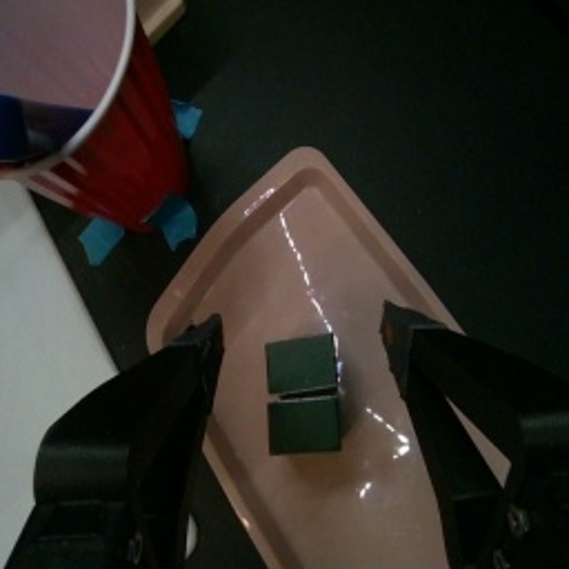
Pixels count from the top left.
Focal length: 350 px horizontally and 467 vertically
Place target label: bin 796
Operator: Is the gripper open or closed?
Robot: The gripper is open.
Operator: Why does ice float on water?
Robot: Ice floats because it is less dense than liquid water.
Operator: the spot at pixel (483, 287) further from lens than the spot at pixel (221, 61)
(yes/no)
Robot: no
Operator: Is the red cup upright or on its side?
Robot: The red cup is standing upright.
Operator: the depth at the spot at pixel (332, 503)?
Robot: 204 mm
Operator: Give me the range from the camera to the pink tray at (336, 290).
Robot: 229 mm
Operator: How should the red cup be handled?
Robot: Hold it gently around the sides so that it doesn't get crushed.
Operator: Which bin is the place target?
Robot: The place target is bin 796.
